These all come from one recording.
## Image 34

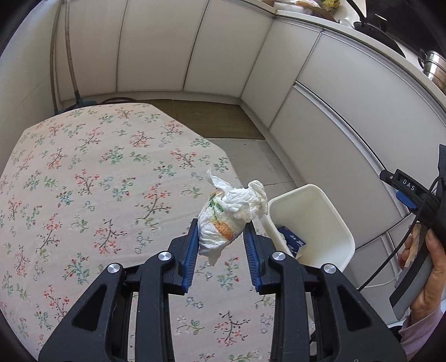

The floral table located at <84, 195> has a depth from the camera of 21.9 centimeters.
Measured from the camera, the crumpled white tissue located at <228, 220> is 11.2 centimeters away.
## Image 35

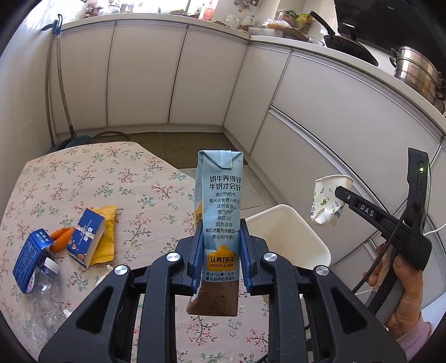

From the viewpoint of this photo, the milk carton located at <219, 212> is 10.0 centimeters away.
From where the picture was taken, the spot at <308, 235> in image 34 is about 46.1 centimeters away.
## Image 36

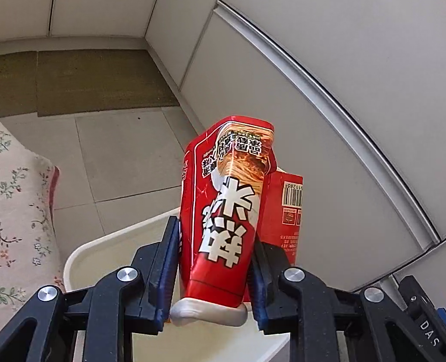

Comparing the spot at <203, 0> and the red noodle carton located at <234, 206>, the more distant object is the spot at <203, 0>.
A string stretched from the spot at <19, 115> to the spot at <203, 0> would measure 63.6 centimeters.
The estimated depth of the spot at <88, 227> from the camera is 52.7 centimeters.
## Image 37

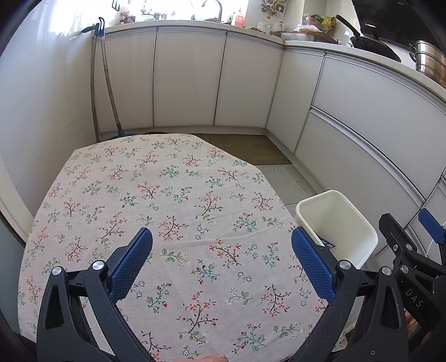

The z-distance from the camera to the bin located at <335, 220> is 46.2 centimeters.
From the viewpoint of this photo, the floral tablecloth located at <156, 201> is 33.8 centimeters away.
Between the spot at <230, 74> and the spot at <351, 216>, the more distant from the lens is the spot at <230, 74>.
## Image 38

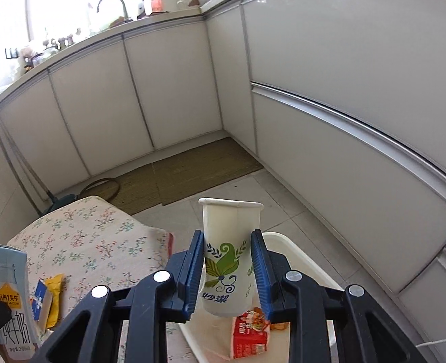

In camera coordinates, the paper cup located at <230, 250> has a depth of 11.3 centimeters.
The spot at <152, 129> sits 101.9 centimeters from the camera.
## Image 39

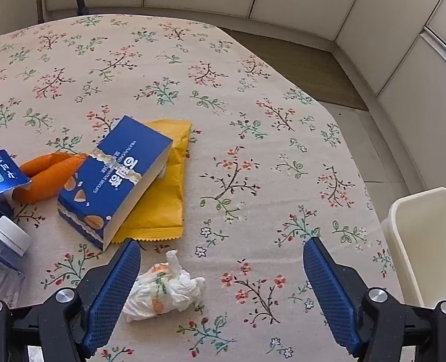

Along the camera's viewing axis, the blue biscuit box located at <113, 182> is 19.3 centimeters out.
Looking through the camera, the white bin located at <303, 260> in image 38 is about 30.3 centimeters away.
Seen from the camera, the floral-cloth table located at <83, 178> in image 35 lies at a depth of 33.0 centimeters.
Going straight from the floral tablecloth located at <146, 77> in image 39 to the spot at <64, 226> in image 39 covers 19.9 centimeters.
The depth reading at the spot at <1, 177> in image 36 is 24.9 centimeters.
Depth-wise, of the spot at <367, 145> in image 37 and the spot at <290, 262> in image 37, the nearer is the spot at <290, 262> in image 37.
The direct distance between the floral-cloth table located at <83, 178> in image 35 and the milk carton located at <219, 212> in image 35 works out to 42.2 centimeters.
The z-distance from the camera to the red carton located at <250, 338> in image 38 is 37.8 centimeters.
